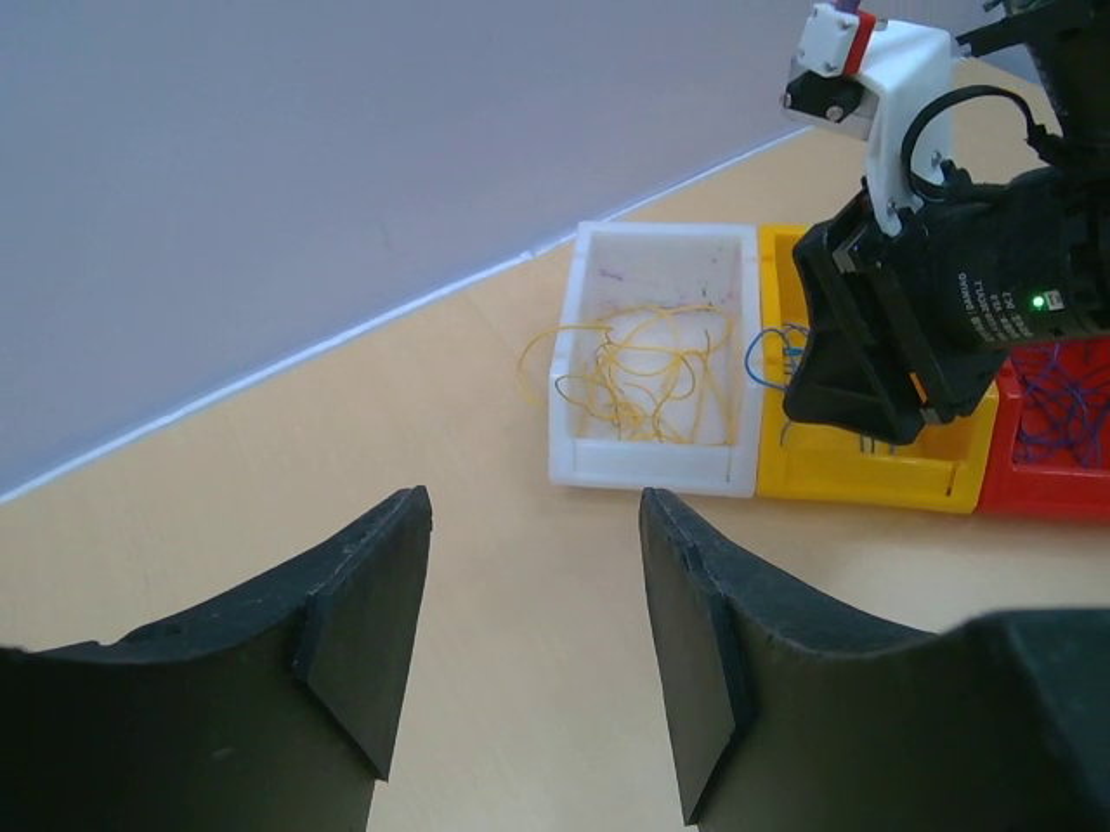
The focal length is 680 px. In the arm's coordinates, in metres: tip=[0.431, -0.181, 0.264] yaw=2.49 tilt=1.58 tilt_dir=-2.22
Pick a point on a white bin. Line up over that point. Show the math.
White bin: at (630, 264)
Going straight down, the gripper lands at: (597, 768)
Offset right in the picture ≈ 0.040 m
Offset up in the picture ≈ 0.314 m
Picture right, in the arm's axes = (cos(yaw), sin(yaw)) = (cos(2.49), sin(2.49)) = (-0.795, 0.606)
Picture up, in the arm's axes = (-sin(yaw), cos(yaw)) = (-0.606, -0.795)
Move = offset right · picture right + offset up · picture up = 0.040 · (-0.795, 0.606) + 0.314 · (-0.606, -0.795) = (-0.222, -0.225) m
New position = tip + move = (0.431, -0.181) + (-0.222, -0.225) = (0.209, -0.406) m
Length of the move = √((-0.222)² + (-0.225)²) = 0.316 m
Lined up already (within 0.02 m)? 0.316 ≥ 0.02, so no
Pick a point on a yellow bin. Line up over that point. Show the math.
Yellow bin: at (807, 460)
Going straight down, the gripper lands at: (597, 768)
Offset right in the picture ≈ 0.127 m
Offset up in the picture ≈ 0.146 m
Picture right, in the arm's axes = (cos(yaw), sin(yaw)) = (cos(2.49), sin(2.49)) = (-0.795, 0.606)
Picture up, in the arm's axes = (-sin(yaw), cos(yaw)) = (-0.606, -0.795)
Move = offset right · picture right + offset up · picture up = 0.127 · (-0.795, 0.606) + 0.146 · (-0.606, -0.795) = (-0.189, -0.039) m
New position = tip + move = (0.431, -0.181) + (-0.189, -0.039) = (0.242, -0.220) m
Length of the move = √((-0.189)² + (-0.039)²) = 0.193 m
Lined up already (within 0.02 m)? 0.193 ≥ 0.02, so no
